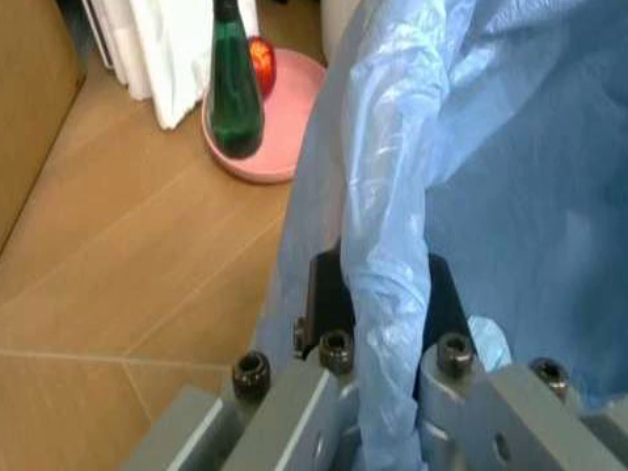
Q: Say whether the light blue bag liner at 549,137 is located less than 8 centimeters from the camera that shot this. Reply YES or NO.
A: NO
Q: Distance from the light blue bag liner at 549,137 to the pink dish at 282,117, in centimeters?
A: Estimated: 51.7 centimeters.
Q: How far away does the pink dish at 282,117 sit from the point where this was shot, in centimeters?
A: About 67.6 centimeters.
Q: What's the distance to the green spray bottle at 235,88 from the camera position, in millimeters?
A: Looks like 578 millimeters.
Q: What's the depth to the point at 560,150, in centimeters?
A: 19.7 centimeters from the camera.
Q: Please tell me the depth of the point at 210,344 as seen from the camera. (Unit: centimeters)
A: The camera is 50.8 centimeters from the point at 210,344.
